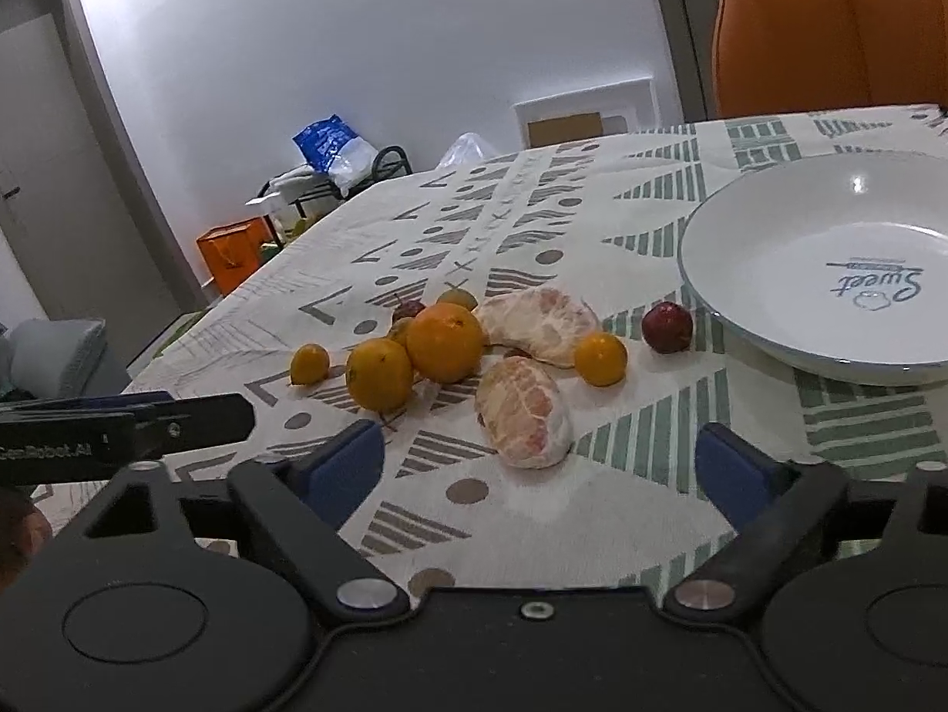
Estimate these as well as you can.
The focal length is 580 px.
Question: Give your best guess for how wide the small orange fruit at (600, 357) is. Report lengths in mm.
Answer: 25 mm.

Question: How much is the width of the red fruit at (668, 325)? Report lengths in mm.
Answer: 25 mm.

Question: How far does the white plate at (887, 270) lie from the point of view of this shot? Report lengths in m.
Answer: 0.271 m.

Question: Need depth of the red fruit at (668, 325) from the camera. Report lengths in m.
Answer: 0.270 m.

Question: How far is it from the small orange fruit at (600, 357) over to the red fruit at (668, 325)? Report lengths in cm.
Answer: 3.7 cm.

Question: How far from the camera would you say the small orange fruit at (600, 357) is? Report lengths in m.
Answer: 0.266 m.

